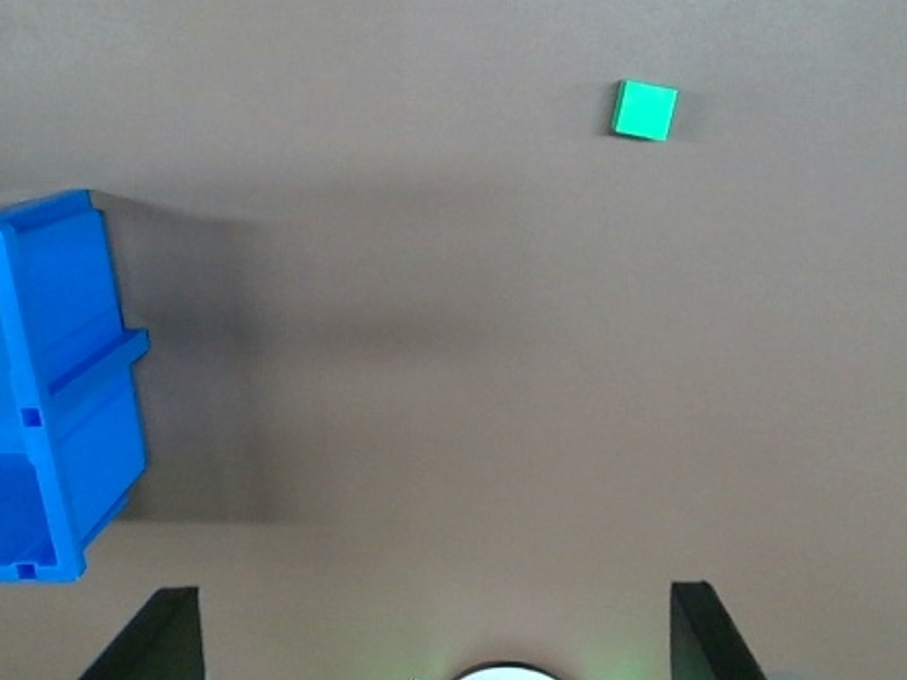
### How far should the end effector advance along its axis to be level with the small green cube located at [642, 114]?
0.400 meters in the pointing direction.

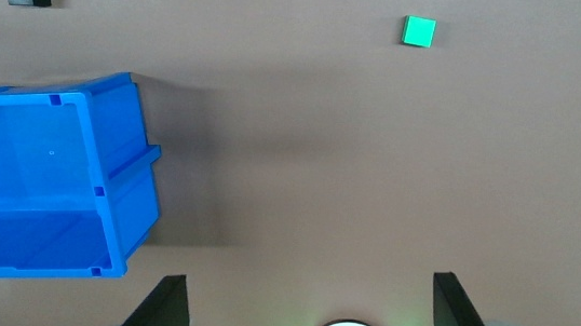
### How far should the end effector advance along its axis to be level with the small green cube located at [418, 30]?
0.404 meters in the pointing direction.

